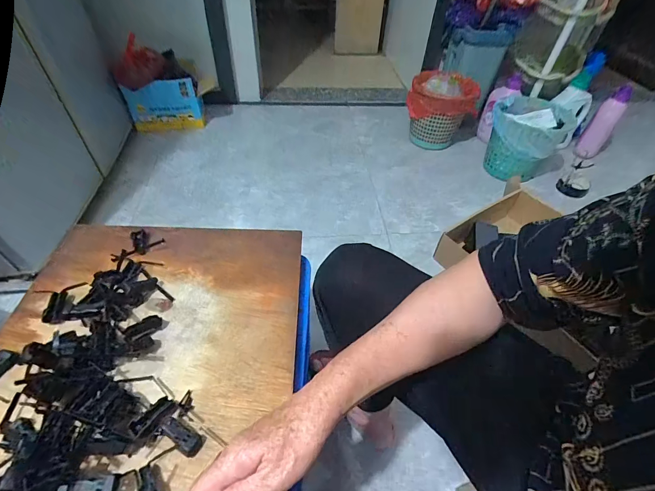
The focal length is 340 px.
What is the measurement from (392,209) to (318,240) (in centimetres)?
28.5

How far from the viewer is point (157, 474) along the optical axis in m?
0.359

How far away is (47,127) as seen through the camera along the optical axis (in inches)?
35.05

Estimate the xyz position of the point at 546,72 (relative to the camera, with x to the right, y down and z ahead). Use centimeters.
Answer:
(77.3, -61.2, 119.3)

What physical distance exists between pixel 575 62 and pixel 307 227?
3.904 ft

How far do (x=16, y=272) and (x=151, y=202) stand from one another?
40.4 centimetres

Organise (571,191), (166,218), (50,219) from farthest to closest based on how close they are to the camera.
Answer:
(571,191) > (166,218) > (50,219)

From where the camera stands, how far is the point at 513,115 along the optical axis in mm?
1163

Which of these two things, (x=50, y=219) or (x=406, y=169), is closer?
(x=50, y=219)

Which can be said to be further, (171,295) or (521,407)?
(171,295)

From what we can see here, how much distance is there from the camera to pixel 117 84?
3.949 feet

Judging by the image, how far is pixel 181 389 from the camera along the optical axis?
0.415 m

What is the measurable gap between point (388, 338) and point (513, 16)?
1420mm

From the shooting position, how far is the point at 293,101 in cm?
162.5

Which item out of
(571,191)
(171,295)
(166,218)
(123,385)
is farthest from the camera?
(571,191)

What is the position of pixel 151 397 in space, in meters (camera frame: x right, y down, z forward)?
(-0.213, 0.184, 0.411)

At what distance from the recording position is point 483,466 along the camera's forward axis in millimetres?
363

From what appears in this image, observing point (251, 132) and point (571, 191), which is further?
point (251, 132)

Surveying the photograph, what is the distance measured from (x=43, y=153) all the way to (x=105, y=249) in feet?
1.935

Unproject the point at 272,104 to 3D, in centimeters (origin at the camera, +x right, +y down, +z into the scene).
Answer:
(-26.1, -67.2, 161.0)

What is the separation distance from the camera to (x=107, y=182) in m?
1.150

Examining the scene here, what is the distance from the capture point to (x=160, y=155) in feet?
4.160

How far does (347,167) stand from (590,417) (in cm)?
111.1
